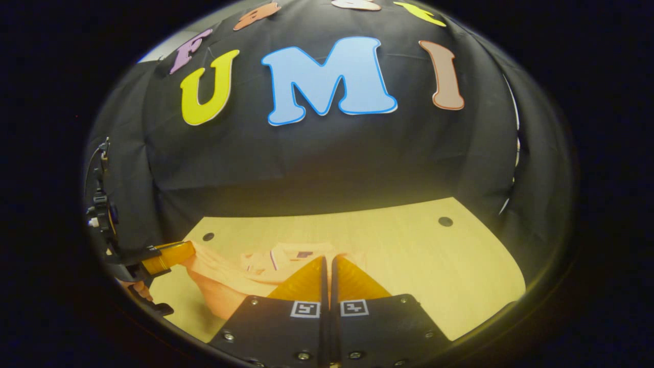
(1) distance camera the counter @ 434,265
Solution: 29.1 cm.
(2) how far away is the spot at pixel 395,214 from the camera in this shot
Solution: 50.6 cm.
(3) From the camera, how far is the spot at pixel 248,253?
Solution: 40.1 cm.
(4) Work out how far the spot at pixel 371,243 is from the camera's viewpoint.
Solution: 40.9 cm.
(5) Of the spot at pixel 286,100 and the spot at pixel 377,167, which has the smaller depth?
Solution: The spot at pixel 286,100.
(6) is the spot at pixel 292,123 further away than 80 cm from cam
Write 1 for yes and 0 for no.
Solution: 0
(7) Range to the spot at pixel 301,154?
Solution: 44.5 cm.
